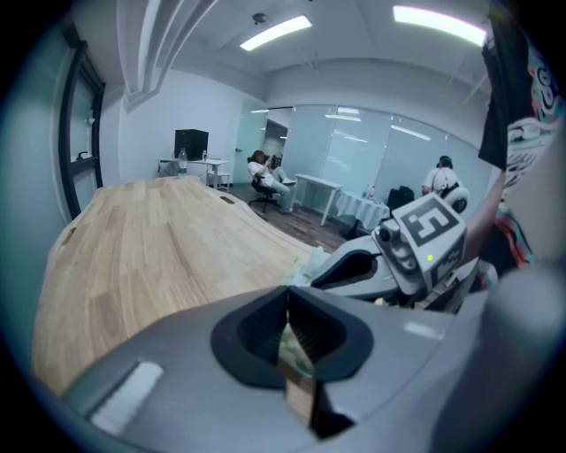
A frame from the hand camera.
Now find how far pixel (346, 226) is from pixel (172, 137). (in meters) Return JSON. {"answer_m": 3.90}
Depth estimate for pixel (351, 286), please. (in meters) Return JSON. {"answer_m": 0.15}
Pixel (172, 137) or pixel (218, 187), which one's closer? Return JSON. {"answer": "pixel (172, 137)"}
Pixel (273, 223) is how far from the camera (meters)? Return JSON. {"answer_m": 2.18}
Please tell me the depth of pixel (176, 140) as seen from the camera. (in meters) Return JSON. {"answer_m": 1.58}
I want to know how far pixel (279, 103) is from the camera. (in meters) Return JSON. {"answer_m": 2.91}
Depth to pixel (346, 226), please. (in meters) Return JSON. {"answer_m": 2.59}
